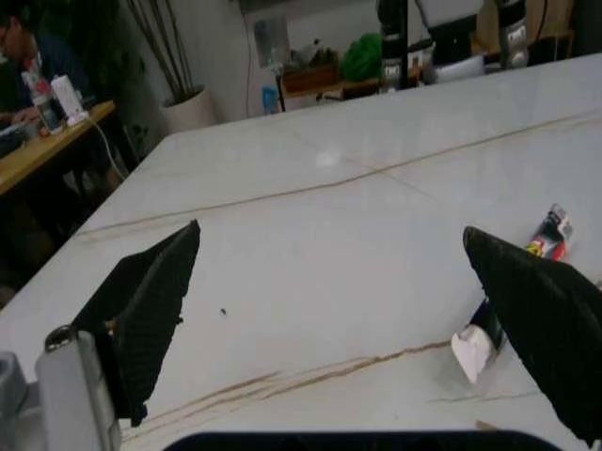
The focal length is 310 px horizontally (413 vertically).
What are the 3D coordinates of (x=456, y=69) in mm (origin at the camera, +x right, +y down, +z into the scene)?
(375, -274, 710)

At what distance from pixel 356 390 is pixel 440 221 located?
0.690 feet

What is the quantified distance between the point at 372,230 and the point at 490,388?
0.20 metres

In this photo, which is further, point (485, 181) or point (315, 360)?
point (485, 181)

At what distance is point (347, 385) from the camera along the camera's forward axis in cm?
28.5

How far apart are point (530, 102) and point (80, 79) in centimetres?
197.9

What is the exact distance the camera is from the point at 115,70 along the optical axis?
7.655ft

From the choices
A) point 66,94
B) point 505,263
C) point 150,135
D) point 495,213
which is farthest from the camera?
point 150,135

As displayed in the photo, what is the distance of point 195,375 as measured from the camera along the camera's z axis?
0.33 metres

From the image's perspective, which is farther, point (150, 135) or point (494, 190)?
point (150, 135)

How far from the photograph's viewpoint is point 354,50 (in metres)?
1.86

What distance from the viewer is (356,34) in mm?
2058

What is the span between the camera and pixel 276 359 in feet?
1.06

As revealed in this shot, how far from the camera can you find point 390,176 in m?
0.49

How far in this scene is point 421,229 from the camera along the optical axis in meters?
0.39

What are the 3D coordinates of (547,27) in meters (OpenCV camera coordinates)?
(1.318, -0.778, 1.581)

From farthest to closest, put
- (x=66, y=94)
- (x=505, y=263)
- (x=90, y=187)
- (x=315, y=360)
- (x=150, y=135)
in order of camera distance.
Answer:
1. (x=150, y=135)
2. (x=90, y=187)
3. (x=66, y=94)
4. (x=315, y=360)
5. (x=505, y=263)

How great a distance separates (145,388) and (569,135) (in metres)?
0.58

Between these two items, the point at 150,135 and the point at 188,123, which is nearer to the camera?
the point at 188,123

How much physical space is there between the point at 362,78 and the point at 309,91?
0.33 metres

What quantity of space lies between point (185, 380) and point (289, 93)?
1.80m

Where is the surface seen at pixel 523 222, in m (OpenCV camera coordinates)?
(0.269, -0.003, 0.357)

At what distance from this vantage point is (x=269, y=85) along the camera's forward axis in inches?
90.90
